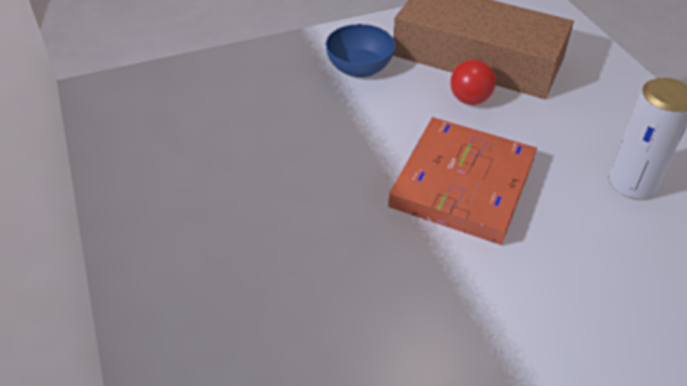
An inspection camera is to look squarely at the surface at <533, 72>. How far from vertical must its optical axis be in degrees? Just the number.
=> 90
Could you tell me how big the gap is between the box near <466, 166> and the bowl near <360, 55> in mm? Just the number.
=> 109
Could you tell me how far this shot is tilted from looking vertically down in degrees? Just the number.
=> 43
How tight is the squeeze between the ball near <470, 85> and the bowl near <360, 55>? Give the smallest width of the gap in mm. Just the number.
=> 83
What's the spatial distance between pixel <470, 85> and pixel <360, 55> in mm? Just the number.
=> 175
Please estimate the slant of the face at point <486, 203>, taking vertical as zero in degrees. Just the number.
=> 90
